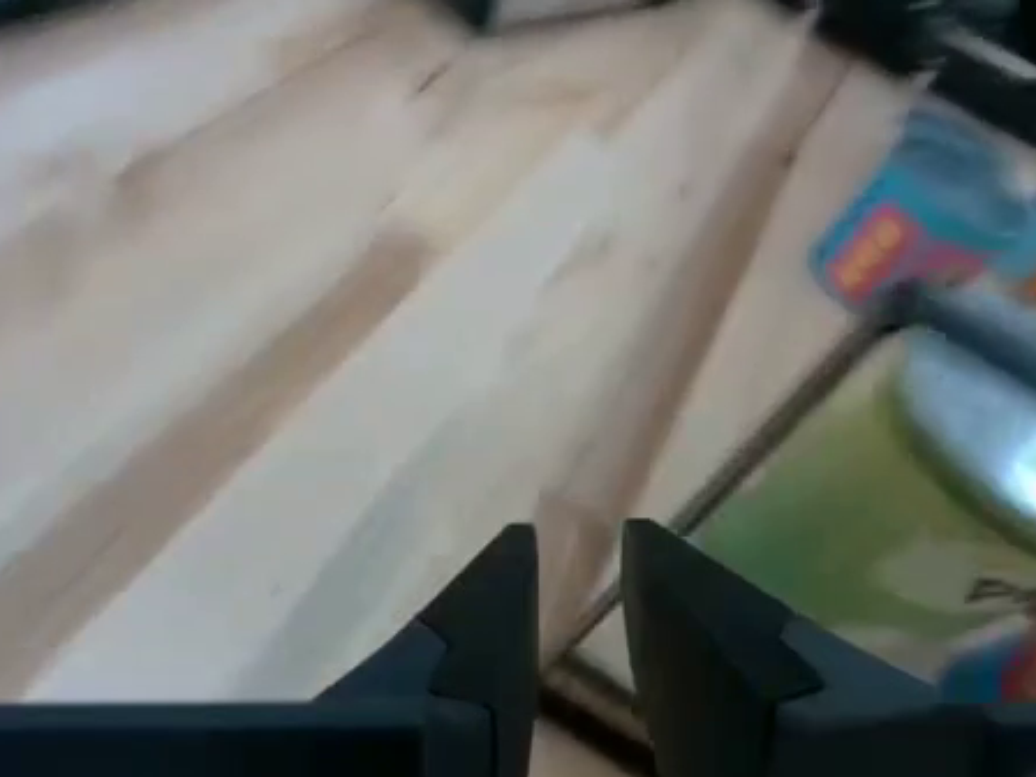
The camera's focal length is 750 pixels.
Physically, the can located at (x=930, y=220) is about 0.09 meters in length.
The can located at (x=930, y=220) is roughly 0.06 meters across.
